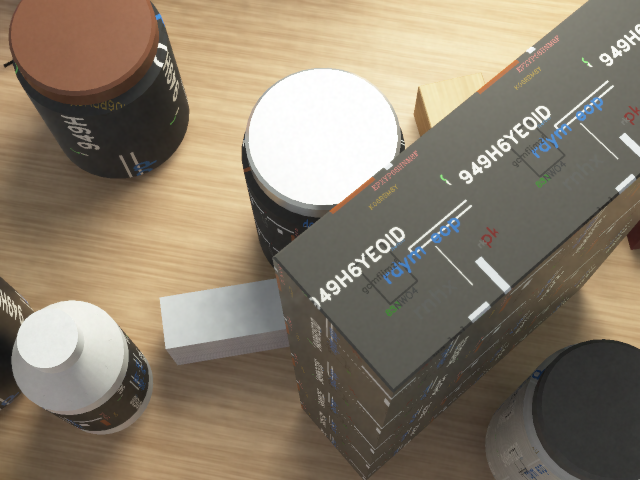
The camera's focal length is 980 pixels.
What's the length of the vector from the block seen at (223, 322) to the jar seen at (102, 81)? In millimeters, please. around 151 millimetres
What's the length of the vector from point (135, 333) to the bottle seen at (82, 367)? In millimeters, please. around 116 millimetres
What's the length of the vector from point (411, 463) to point (71, 406)? In millimeters, please. around 204 millimetres
What's the length of the vector from point (380, 226) to point (406, 300)? In millimeters, please. around 26 millimetres
What's the length of the vector from point (556, 442) to point (539, 230)? In millimeters, please. around 160 millimetres
Give me the depth of point (406, 300). In millimeters, please. around 308 millimetres
